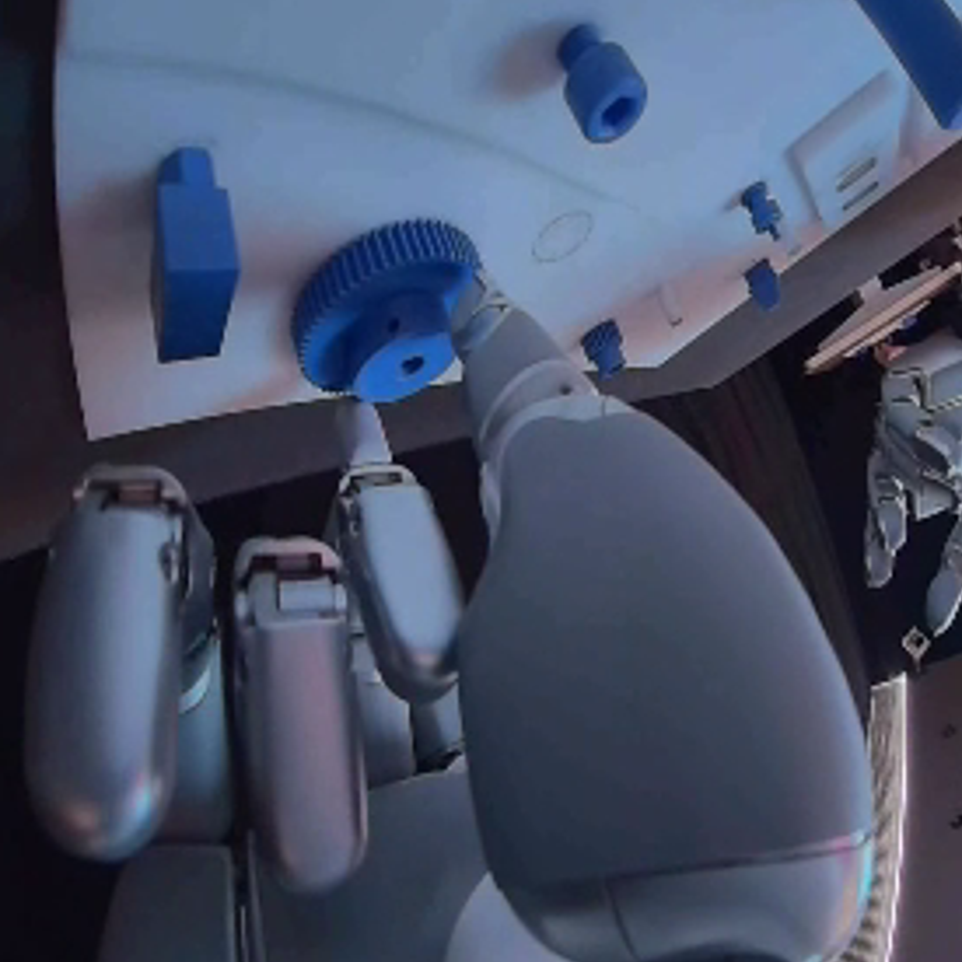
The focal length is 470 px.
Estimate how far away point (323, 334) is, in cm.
11.6
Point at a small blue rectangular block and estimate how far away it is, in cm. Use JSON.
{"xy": [194, 267], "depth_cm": 6.1}
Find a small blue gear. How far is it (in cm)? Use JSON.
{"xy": [376, 320], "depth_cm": 11.8}
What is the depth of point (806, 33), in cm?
7.9
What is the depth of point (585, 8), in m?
0.063
